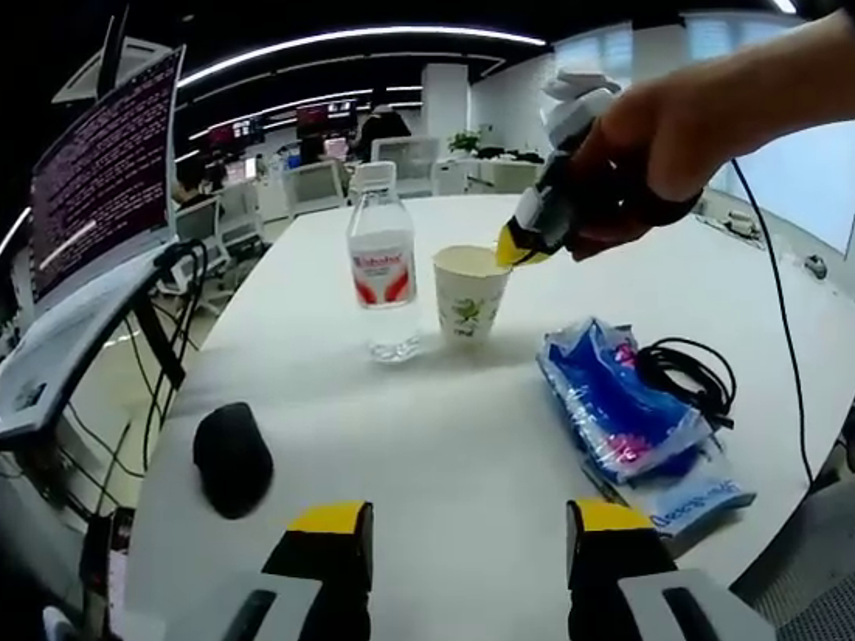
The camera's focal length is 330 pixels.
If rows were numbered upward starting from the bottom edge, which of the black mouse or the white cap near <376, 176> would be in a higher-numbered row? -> The white cap.
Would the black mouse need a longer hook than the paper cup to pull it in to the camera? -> No.
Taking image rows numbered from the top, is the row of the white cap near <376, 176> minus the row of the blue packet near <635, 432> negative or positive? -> Negative.
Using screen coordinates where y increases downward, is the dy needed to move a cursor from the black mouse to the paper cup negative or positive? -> Negative.
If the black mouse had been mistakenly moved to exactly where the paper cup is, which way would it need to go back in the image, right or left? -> Left.
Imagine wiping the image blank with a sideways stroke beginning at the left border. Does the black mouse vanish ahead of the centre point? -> Yes.
